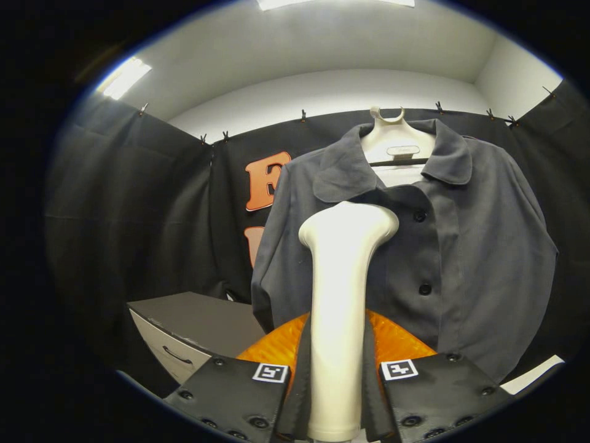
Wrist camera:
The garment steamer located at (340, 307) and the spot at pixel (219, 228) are 1.14 m apart.
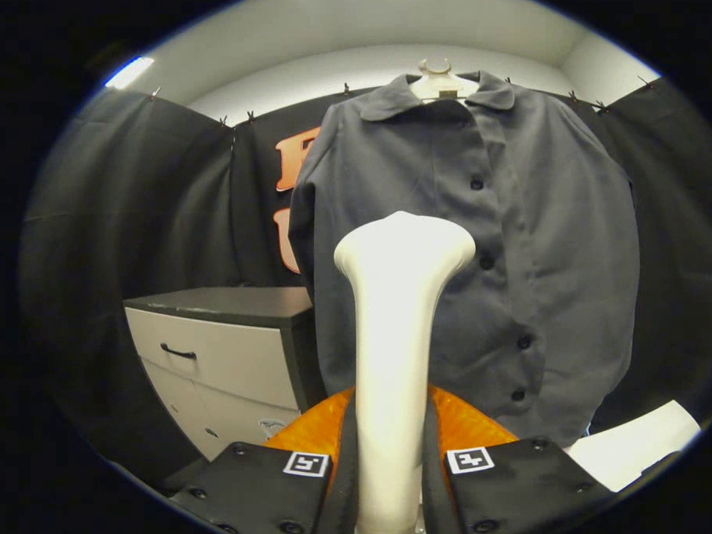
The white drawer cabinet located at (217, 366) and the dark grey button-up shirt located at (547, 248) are 0.51 m apart.
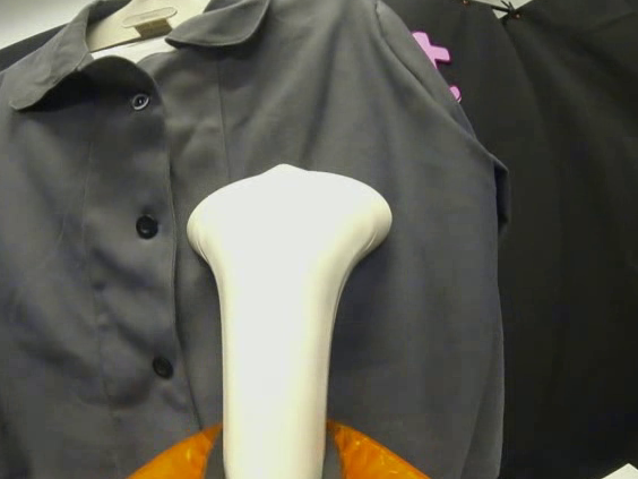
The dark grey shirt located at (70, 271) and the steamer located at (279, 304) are 0.17 m apart.
